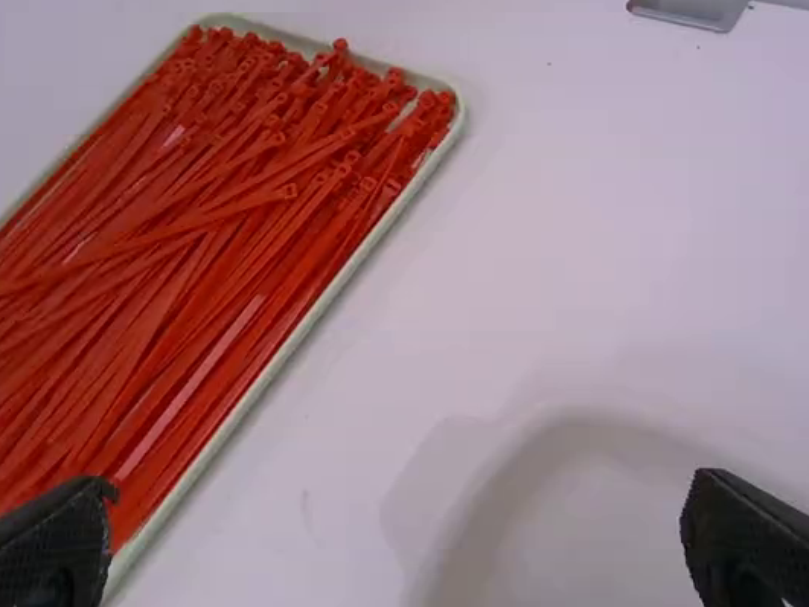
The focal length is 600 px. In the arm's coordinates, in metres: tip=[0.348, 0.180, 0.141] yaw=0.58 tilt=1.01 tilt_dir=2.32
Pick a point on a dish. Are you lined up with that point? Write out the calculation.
Dish: at (591, 525)
Where the gripper would land if lowered vertically: (514, 586)
Gap right in the picture: about 0.033 m
Gap up in the picture: about 0.021 m
Picture right, in the arm's axes = (cos(yaw), sin(yaw)) = (cos(0.58), sin(0.58)) = (0.836, 0.548)
Picture up, in the arm's axes = (-sin(yaw), cos(yaw)) = (-0.548, 0.836)
Move = gap right * picture right + gap up * picture up = 0.033 * (0.836, 0.548) + 0.021 * (-0.548, 0.836) = (0.016, 0.036) m
Goal = tip + move = (0.348, 0.180) + (0.016, 0.036) = (0.364, 0.216) m
Distance to move = sqrt(0.016^2 + 0.036^2) = 0.039 m
Lined up (within 0.02 m)? 0.039 >= 0.02, so no
